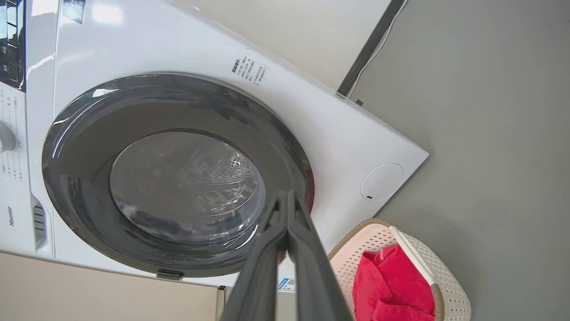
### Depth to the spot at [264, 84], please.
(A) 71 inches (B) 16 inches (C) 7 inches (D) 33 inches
B

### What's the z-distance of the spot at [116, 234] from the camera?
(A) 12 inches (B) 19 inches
B

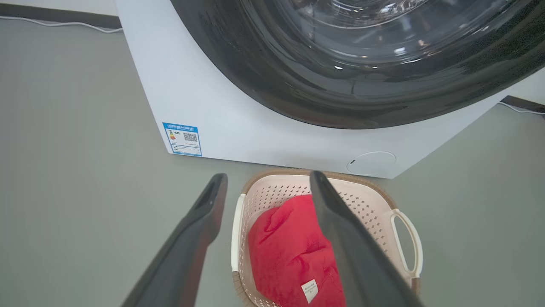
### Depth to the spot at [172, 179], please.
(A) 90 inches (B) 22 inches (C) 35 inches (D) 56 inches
B

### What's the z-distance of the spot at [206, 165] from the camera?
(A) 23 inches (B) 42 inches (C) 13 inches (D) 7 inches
A

